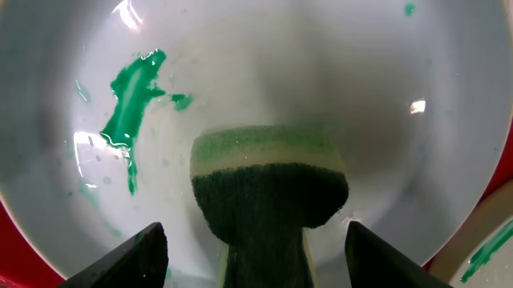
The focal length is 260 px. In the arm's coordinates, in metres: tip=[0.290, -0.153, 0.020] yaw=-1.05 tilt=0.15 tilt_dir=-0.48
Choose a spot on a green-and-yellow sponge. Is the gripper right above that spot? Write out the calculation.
Green-and-yellow sponge: at (268, 184)
Going straight down, the gripper lands at: (254, 236)
Offset right in the picture ≈ 0.004 m
Offset up in the picture ≈ 0.027 m
Picture right, in the arm's axes = (cos(yaw), sin(yaw)) = (cos(-1.05), sin(-1.05)) = (0.498, -0.867)
Picture up, in the arm's axes = (-sin(yaw), cos(yaw)) = (0.867, 0.498)
Move = offset right × picture right + offset up × picture up = 0.004 × (0.498, -0.867) + 0.027 × (0.867, 0.498) = (0.025, 0.010) m
Goal = tip + move = (0.290, -0.153) + (0.025, 0.010) = (0.315, -0.143) m
Distance to move = √(0.025² + 0.010²) = 0.027 m
Lined up (within 0.02 m)? 0.027 ≥ 0.02, so no
